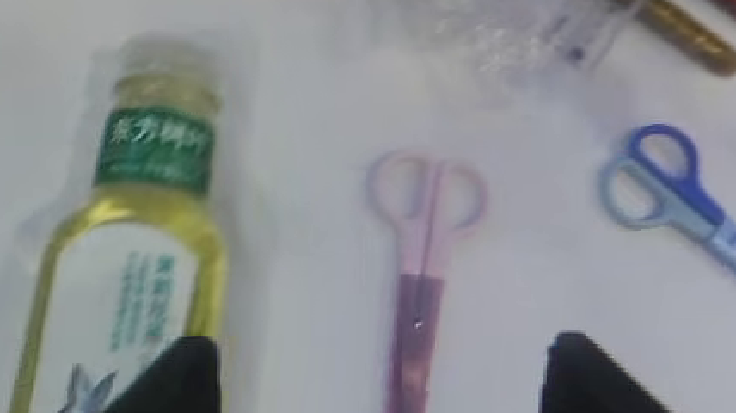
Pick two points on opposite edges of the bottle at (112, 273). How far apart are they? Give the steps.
True span ≈ 5.9 cm
Edge pixels: (42, 258), (223, 298)
Span in the image = √((223 − 42)² + (298 − 258)²) = 185 px
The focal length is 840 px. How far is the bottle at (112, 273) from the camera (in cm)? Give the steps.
Distance from the camera = focal length × true span ÷ span in the image = 840 × 5.9 ÷ 185 = 26.8 cm
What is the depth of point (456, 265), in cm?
35.6
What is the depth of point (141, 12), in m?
0.363
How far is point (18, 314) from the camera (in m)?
0.316
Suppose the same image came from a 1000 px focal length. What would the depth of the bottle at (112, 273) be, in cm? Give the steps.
Distance from the camera = focal length × true span ÷ span in the image = 1000 × 5.9 ÷ 185 = 31.9 cm
